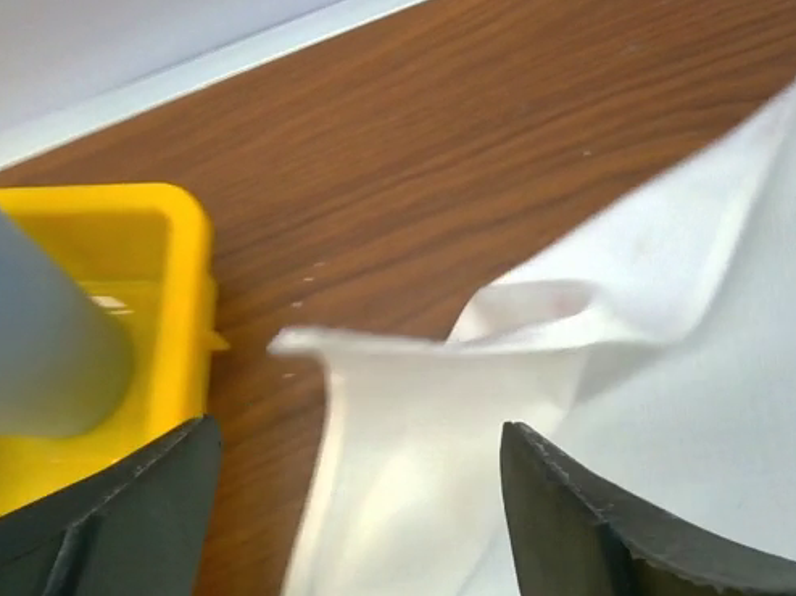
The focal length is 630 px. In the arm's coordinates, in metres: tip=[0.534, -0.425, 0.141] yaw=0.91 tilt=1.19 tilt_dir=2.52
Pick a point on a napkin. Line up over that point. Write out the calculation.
Napkin: at (698, 343)
Going straight down, the gripper lands at: (394, 489)
Error right in the picture: about 0.129 m
Error up in the picture: about 0.057 m
Picture right, in the arm's axes = (cos(yaw), sin(yaw)) = (cos(0.91), sin(0.91)) = (0.614, 0.790)
Picture up, in the arm's axes = (-sin(yaw), cos(yaw)) = (-0.790, 0.614)
Move = error right * picture right + error up * picture up = 0.129 * (0.614, 0.790) + 0.057 * (-0.790, 0.614) = (0.034, 0.137) m
Goal = tip + move = (0.534, -0.425) + (0.034, 0.137) = (0.568, -0.288) m
Distance to move = sqrt(0.034^2 + 0.137^2) = 0.141 m
Already lined up (within 0.02 m)? 0.141 >= 0.02, so no
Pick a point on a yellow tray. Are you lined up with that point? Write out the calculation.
Yellow tray: at (132, 240)
Going straight down, the gripper lands at: (394, 489)
Error right in the picture: about -0.102 m
Error up in the picture: about 0.094 m
Picture right, in the arm's axes = (cos(yaw), sin(yaw)) = (cos(0.91), sin(0.91)) = (0.614, 0.790)
Picture up, in the arm's axes = (-sin(yaw), cos(yaw)) = (-0.790, 0.614)
Move = error right * picture right + error up * picture up = -0.102 * (0.614, 0.790) + 0.094 * (-0.790, 0.614) = (-0.137, -0.023) m
Goal = tip + move = (0.534, -0.425) + (-0.137, -0.023) = (0.397, -0.448) m
Distance to move = sqrt((-0.137)^2 + (-0.023)^2) = 0.139 m
Lined up (within 0.02 m)? 0.139 >= 0.02, so no
